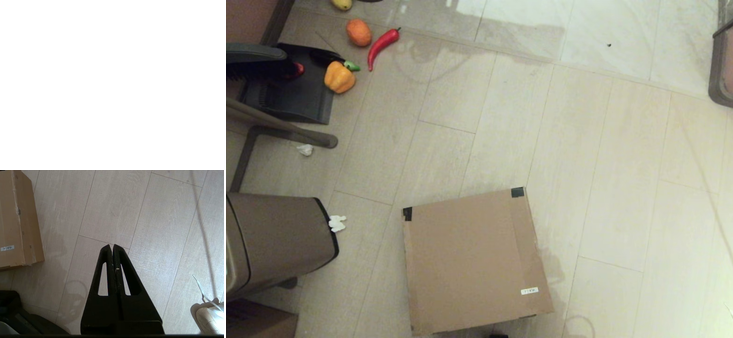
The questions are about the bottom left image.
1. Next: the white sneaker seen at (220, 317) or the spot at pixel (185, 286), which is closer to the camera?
white sneaker seen at (220, 317)
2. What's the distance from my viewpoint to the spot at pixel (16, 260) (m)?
0.402
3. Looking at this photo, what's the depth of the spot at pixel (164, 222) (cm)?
59.2
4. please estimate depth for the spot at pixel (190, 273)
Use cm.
61.3
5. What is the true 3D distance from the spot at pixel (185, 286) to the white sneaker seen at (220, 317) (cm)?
14.2
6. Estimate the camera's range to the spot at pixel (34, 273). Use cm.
56.3
